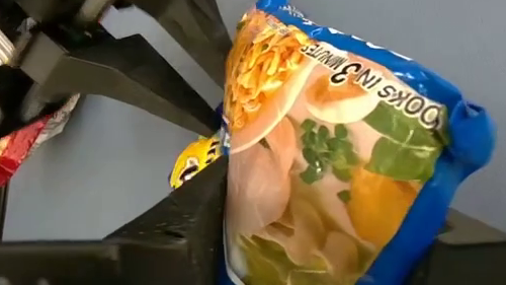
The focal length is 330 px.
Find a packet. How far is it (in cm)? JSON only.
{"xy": [361, 139], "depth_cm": 6.3}
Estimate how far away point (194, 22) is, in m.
0.129
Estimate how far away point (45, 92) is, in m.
0.136
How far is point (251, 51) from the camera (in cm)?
9.6
